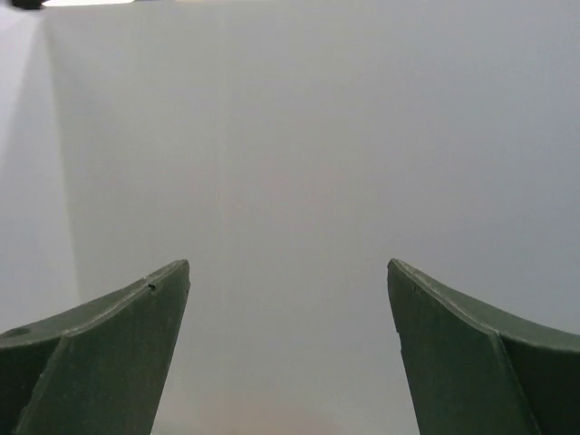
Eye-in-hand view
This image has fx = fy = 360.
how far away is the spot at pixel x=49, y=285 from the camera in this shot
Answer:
767 millimetres.
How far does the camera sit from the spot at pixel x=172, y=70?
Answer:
643 millimetres.
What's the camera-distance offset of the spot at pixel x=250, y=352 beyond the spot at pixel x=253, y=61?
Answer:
99 millimetres.
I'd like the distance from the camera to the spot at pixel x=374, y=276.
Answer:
628 millimetres.
